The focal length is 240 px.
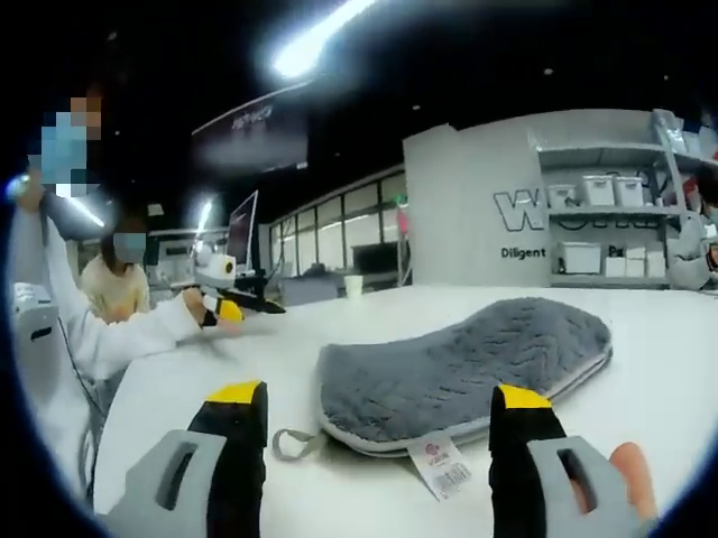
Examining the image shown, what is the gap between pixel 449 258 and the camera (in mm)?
2785

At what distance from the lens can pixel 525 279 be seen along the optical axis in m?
2.234

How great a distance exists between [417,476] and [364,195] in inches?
179.71

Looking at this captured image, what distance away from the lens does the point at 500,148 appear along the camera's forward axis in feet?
7.144

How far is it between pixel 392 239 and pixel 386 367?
391.2 cm

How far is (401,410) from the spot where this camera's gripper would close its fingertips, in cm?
5.1

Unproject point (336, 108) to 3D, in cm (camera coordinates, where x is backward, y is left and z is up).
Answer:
(-214.0, 41.0, 193.8)

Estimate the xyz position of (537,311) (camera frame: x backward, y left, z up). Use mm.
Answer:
(-219, -186, -35)

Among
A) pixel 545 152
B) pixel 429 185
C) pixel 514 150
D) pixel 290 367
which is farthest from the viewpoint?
pixel 429 185

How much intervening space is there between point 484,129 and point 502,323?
302.1cm

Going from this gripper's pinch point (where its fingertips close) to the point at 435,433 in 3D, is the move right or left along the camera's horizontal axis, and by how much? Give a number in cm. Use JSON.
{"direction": "right", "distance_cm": 3.1}

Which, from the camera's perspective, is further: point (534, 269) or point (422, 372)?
point (534, 269)

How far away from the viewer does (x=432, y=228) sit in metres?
2.865

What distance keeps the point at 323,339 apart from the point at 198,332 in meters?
0.255

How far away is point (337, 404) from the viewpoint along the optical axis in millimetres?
165

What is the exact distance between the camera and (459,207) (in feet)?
8.610

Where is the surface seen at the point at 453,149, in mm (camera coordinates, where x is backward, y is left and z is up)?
(-2542, -1023, 1642)

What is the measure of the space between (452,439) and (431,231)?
2920 millimetres

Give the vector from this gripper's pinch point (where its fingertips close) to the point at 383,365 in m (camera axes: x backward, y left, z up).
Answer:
(-0.101, 0.001, -0.031)

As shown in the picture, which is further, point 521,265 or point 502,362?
point 521,265

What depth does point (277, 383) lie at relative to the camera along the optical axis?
0.832 ft

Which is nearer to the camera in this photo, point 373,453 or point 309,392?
point 373,453

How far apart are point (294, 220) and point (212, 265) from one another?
5.816 meters

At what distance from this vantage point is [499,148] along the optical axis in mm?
2187

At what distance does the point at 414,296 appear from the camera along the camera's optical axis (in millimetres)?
904

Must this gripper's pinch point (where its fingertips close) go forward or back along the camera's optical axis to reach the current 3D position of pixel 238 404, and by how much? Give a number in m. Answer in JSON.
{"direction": "back", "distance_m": 0.052}

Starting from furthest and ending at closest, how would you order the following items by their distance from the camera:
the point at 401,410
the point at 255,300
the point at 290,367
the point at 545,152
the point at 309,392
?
the point at 545,152 → the point at 255,300 → the point at 290,367 → the point at 309,392 → the point at 401,410
